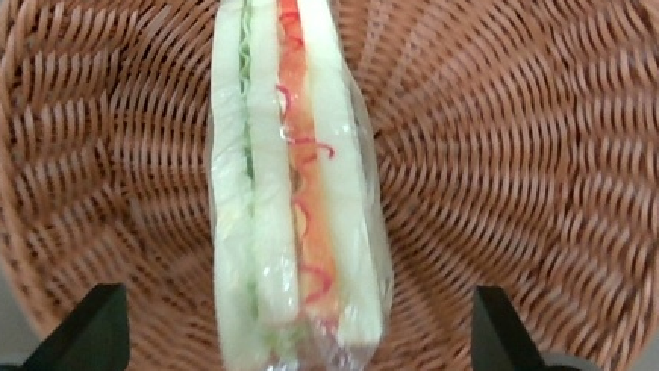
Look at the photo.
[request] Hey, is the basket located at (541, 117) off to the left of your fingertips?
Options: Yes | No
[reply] No
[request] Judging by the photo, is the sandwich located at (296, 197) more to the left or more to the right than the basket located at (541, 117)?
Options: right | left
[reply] left
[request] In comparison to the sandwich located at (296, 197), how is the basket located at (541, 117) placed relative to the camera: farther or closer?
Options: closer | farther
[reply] farther
